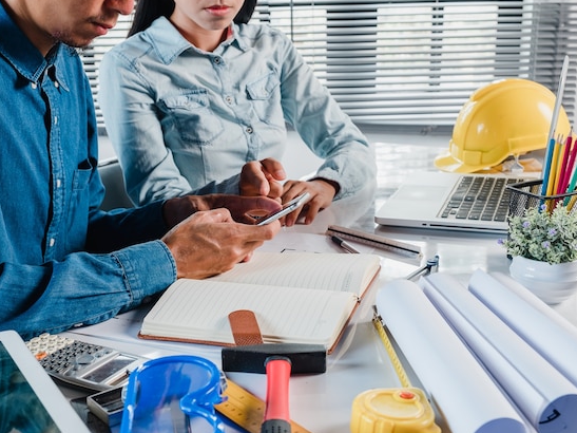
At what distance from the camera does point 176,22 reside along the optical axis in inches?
68.7

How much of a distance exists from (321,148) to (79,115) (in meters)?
0.76

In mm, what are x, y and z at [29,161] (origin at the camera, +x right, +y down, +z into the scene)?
(-390, -83, 1126)

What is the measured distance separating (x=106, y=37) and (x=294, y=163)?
1095 mm

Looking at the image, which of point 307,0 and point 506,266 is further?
point 307,0

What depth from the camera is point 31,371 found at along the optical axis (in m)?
0.66

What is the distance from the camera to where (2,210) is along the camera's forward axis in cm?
111

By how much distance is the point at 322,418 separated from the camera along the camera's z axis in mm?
716

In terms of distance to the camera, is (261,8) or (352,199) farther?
(261,8)

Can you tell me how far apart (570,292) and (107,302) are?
2.00 feet

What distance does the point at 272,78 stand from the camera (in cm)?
186

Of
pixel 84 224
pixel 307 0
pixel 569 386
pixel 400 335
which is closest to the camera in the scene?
pixel 569 386

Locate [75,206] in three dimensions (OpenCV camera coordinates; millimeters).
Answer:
(-364, -17, 1283)

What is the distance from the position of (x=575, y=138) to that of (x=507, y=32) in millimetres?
1636

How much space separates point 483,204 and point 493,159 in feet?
1.09

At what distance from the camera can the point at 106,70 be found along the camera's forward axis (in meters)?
1.68

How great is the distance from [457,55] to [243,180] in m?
1.62

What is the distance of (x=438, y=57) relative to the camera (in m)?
2.78

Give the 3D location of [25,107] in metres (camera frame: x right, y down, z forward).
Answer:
(-0.40, -0.16, 1.13)

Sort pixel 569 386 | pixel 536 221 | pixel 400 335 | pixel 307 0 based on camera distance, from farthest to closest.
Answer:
pixel 307 0, pixel 536 221, pixel 400 335, pixel 569 386

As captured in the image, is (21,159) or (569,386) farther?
(21,159)

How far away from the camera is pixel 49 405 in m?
0.60

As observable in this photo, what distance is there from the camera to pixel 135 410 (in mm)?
651
